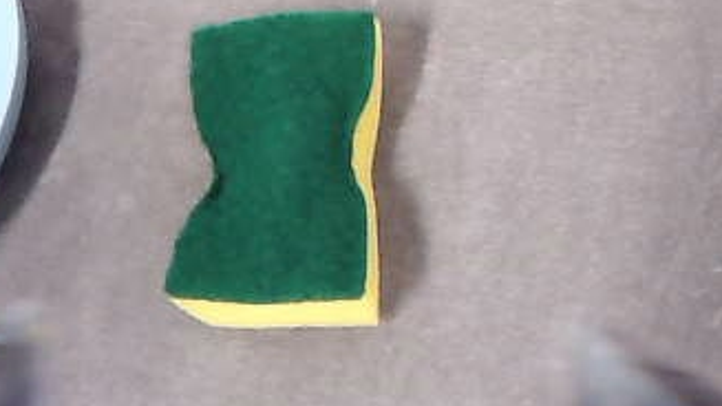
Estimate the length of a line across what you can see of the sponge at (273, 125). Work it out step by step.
Physical span ≈ 10.3 cm
Edges: (272, 325), (275, 16)
Span in the image = √((275 - 272)² + (325 - 16)²) = 309 px
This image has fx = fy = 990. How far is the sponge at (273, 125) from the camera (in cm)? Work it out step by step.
Depth = focal length · physical span / span in the image = 990 · 10.3 / 309 = 33.0 cm
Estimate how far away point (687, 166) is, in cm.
31.1
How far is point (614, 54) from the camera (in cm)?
33.2
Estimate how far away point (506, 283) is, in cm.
31.6
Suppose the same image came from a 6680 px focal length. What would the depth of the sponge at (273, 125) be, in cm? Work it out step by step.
Depth = focal length · physical span / span in the image = 6680 · 10.3 / 309 = 222.7 cm
